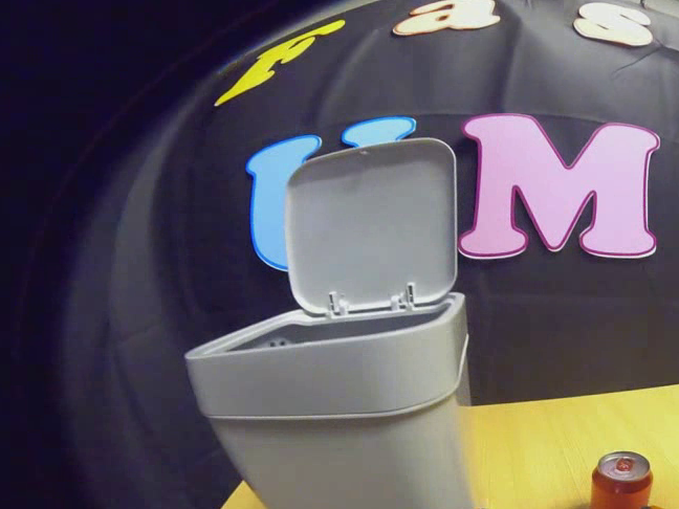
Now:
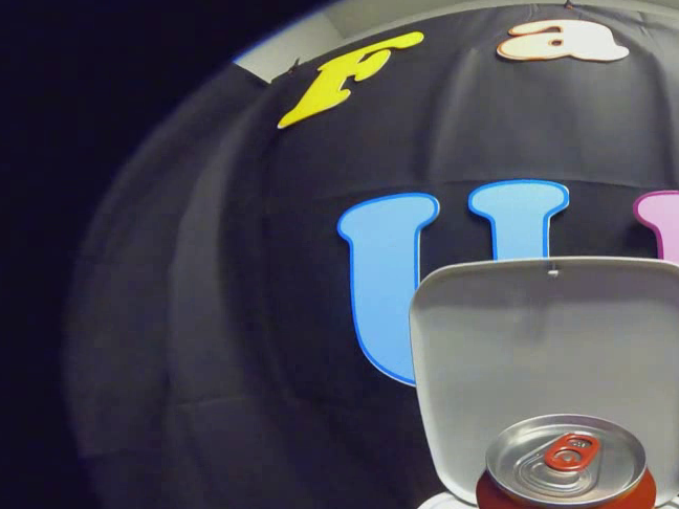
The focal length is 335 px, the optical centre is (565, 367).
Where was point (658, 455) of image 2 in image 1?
[428, 259]
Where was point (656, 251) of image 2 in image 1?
[476, 155]
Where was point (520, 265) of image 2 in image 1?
[348, 157]
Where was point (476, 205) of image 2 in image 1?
[347, 138]
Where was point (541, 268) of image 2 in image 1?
[357, 152]
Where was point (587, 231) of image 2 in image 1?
hidden
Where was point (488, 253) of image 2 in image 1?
hidden
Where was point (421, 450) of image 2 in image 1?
hidden
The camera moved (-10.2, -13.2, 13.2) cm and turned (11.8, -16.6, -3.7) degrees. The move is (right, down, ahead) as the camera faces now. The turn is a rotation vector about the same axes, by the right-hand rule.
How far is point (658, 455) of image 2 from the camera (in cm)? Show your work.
Match in image 1: (428, 259)
Lens distortion: too large to triangulate
Depth by eye ≈ 22.0 cm
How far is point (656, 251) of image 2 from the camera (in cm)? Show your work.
Match in image 1: (476, 155)
Lens distortion: too large to triangulate
Depth by eye ≈ 40.5 cm
